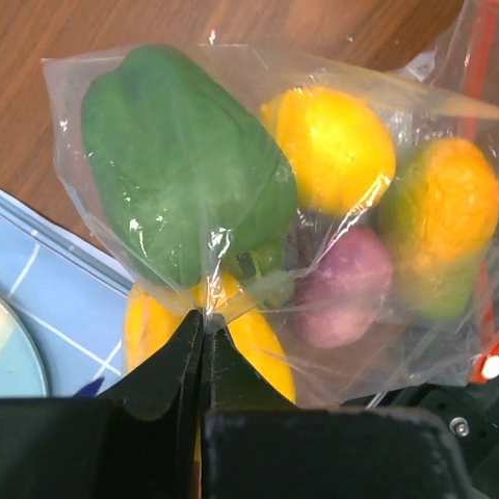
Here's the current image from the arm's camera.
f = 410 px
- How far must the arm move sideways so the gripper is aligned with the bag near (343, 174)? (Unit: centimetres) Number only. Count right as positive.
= 6.8
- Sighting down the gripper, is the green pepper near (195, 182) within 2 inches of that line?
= Yes.
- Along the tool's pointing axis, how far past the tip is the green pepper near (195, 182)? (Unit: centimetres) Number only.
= 4.2
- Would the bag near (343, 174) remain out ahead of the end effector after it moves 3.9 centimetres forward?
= Yes.
